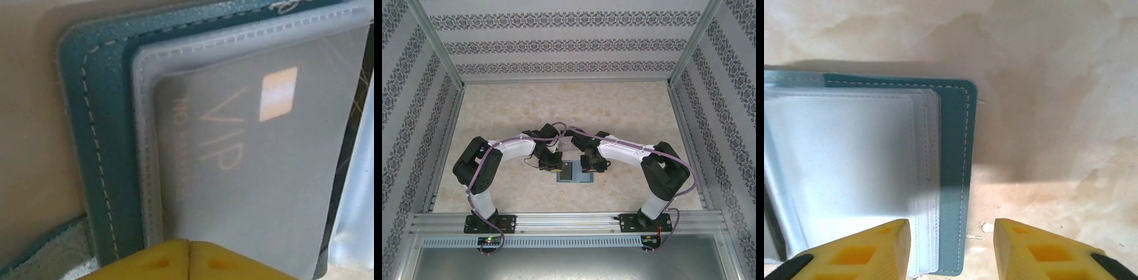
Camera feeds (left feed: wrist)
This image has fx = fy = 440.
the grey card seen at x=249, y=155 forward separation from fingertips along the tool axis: 11 mm.
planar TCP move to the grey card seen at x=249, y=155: 13 mm to the right, 20 mm up.
